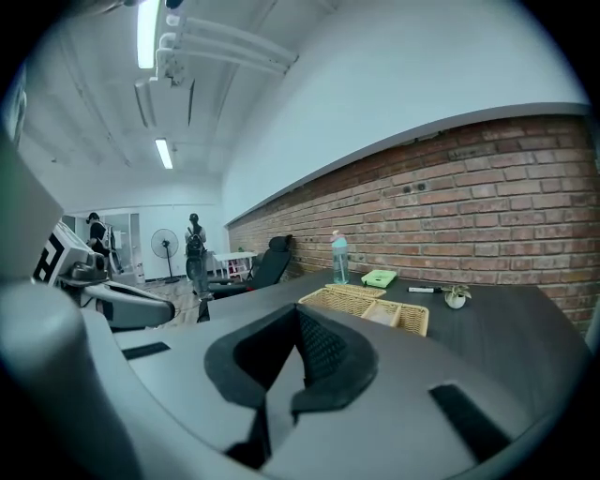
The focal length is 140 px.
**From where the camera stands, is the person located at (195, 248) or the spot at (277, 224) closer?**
It's the spot at (277, 224).

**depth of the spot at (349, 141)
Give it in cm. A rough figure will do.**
67 cm, roughly.

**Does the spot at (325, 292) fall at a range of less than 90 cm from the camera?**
yes

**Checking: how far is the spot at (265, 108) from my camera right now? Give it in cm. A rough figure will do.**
143 cm or so.

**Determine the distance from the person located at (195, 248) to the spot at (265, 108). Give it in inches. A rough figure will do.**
Straight line: 102 in.

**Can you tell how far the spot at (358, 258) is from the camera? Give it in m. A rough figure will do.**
Maybe 0.84 m.

